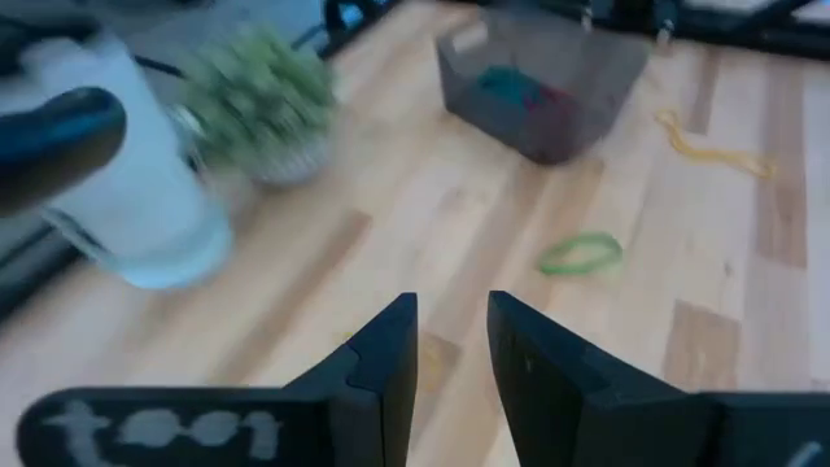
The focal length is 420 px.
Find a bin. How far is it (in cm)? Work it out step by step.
Pixel: (544, 79)
Edge pixels: (459, 32), (617, 116)
Apparent span = √((617 - 459)² + (116 - 32)²) = 179 px
Real span ≈ 20.4 cm
Distance from the camera = focal length × real span / apparent span = 420 × 20.4 / 179 = 47.9 cm
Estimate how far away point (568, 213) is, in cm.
39.5
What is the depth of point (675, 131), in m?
0.462
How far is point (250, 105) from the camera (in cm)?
35.2
